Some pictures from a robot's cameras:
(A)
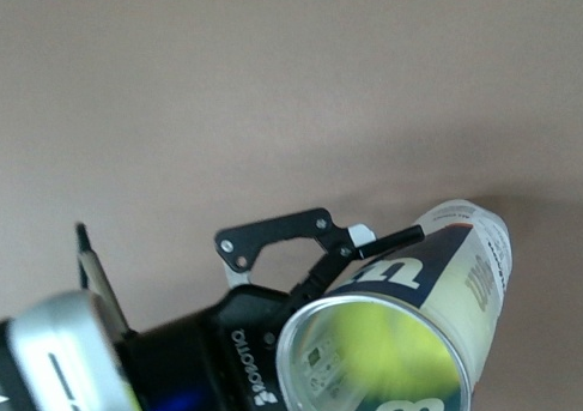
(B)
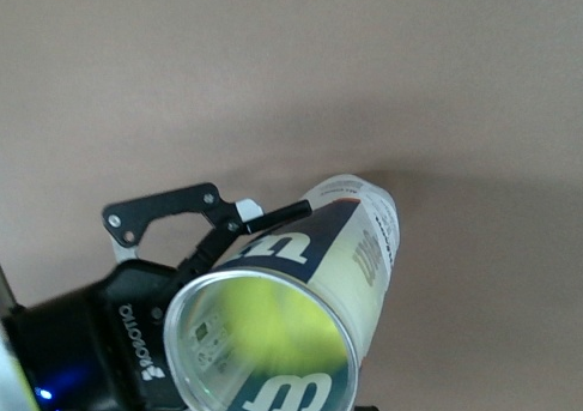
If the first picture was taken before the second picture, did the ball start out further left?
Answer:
No
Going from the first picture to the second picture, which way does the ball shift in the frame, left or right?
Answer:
Left
